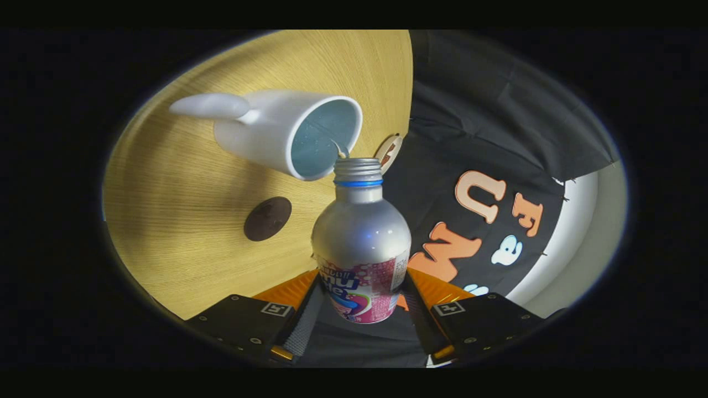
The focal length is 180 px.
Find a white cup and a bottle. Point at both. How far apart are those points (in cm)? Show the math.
White cup: pixel (276, 125), depth ≈ 8.3 cm
Bottle: pixel (360, 231), depth ≈ 9.7 cm
Difference across the image ≈ 8.3 cm
Depth difference = 9.7 - 8.3 = 1.4 cm
Distance = sqrt(difference across the image^2 + depth difference^2) = sqrt(8.3^2 + 1.4^2) = 8.4 cm
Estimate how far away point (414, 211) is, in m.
0.781
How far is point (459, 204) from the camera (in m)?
0.738
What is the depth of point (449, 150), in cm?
75.4
